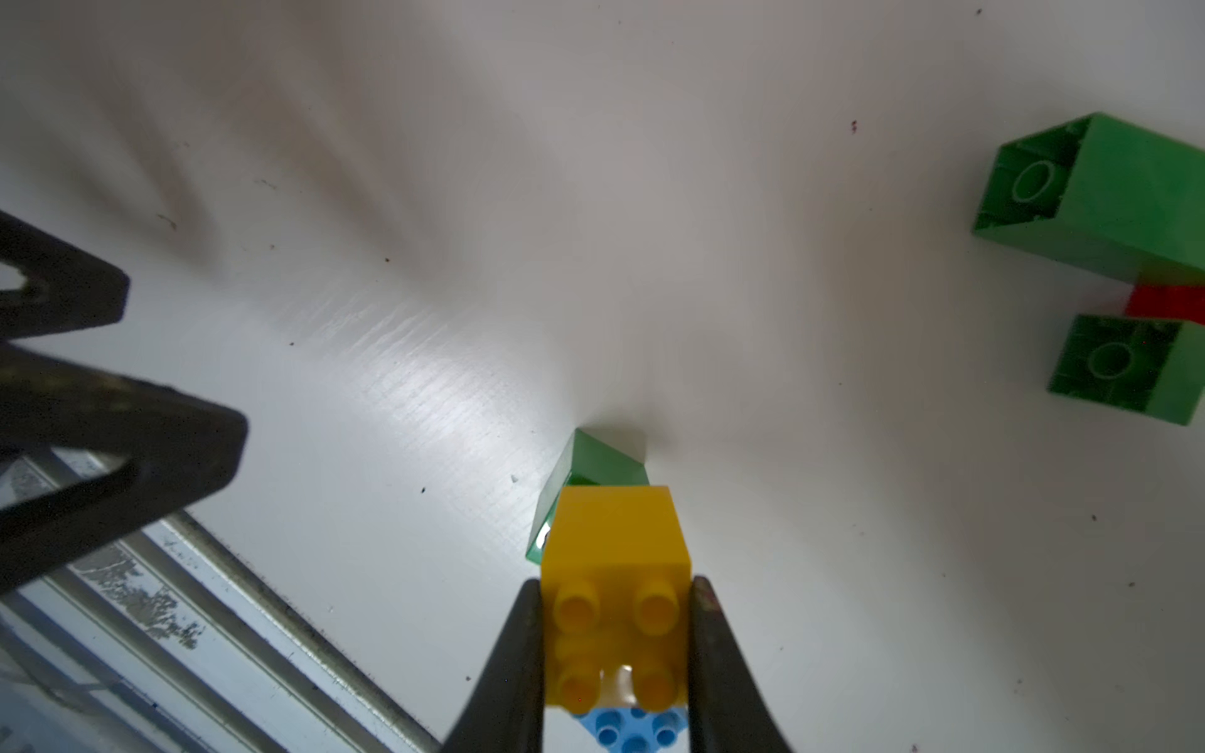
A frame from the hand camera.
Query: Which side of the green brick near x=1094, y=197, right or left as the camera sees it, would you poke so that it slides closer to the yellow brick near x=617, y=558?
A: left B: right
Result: B
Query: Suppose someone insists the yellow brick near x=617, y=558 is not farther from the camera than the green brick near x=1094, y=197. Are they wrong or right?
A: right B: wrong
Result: A
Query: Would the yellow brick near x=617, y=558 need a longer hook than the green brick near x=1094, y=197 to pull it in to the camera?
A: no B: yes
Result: A
